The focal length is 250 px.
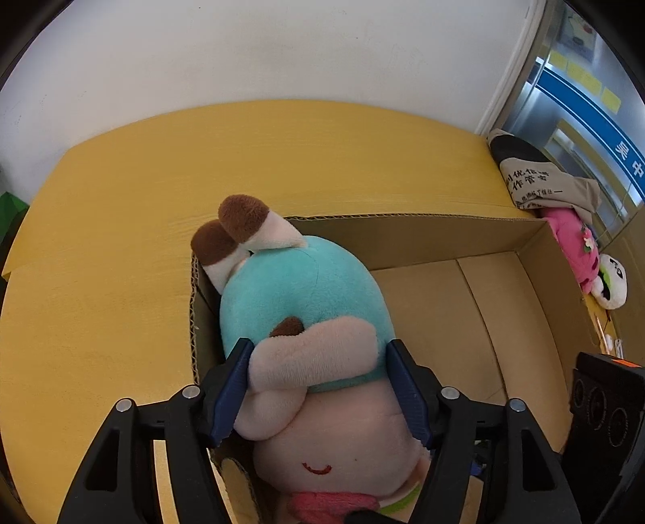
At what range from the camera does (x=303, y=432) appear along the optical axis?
89mm

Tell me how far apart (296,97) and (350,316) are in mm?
607

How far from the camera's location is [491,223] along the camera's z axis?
229 millimetres

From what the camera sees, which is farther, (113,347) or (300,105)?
(300,105)

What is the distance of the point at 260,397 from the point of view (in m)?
0.093

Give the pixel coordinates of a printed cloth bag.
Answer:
(540, 181)

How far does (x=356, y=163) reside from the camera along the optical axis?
0.362 metres

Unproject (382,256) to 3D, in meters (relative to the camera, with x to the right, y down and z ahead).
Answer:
(0.060, -0.020, 0.226)

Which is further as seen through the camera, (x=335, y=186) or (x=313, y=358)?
(x=335, y=186)

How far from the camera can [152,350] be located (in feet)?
0.573

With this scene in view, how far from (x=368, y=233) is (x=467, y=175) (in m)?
0.416

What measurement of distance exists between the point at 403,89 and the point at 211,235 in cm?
70.4

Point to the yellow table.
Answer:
(101, 242)

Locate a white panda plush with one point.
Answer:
(611,282)

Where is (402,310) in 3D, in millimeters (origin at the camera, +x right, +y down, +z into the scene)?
(79, 31, 225)

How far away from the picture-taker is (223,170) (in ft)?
1.009

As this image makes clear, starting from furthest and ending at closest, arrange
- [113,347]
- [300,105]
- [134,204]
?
[300,105]
[134,204]
[113,347]

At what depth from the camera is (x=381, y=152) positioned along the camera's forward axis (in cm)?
40.0

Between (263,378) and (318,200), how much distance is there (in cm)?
25.0

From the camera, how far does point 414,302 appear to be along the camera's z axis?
23.2cm

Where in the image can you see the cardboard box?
(536,258)

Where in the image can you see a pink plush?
(573, 242)
